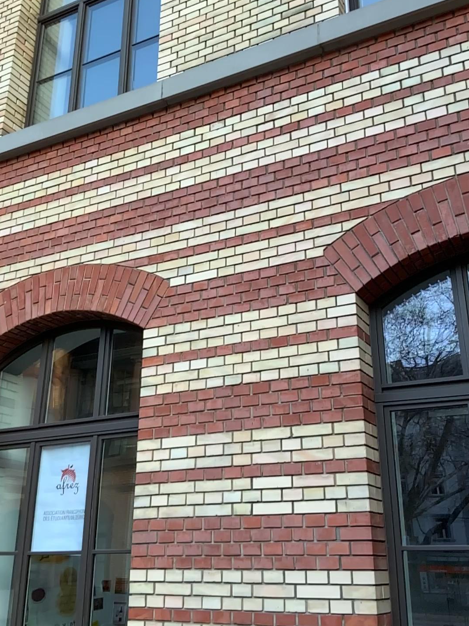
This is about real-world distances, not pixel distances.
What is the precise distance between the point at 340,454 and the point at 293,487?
332 millimetres

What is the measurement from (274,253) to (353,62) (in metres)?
1.45

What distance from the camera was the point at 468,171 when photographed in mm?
4097

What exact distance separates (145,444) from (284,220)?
1.73 meters

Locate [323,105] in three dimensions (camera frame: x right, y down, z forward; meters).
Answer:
(0.61, -1.42, 4.73)

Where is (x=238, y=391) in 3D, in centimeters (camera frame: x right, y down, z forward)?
(2, 49, 441)

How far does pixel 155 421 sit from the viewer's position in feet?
15.3

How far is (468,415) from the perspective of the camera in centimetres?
392

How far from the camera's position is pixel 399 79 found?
451cm

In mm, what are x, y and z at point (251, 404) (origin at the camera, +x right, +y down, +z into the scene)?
(103, 566, 4331)

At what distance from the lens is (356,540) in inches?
148

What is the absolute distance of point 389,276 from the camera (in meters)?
4.25

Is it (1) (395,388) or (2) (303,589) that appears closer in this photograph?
(2) (303,589)

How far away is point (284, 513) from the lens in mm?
4024

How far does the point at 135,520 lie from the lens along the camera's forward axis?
4.48m

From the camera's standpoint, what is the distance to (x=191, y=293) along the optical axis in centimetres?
480

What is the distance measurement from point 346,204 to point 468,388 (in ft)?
4.45

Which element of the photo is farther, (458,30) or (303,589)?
(458,30)

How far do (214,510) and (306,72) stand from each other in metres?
3.03

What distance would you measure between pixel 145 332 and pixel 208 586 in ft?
5.63
